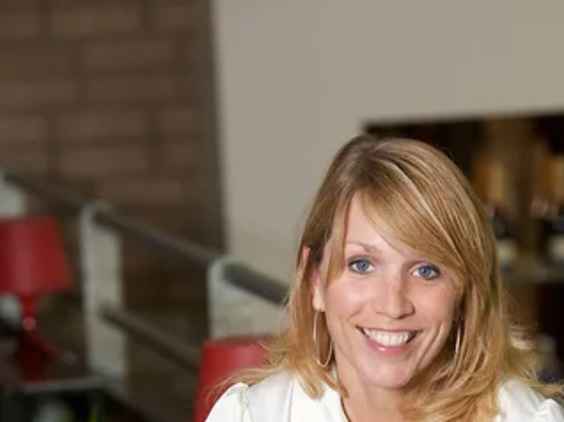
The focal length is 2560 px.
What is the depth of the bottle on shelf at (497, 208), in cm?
719.1
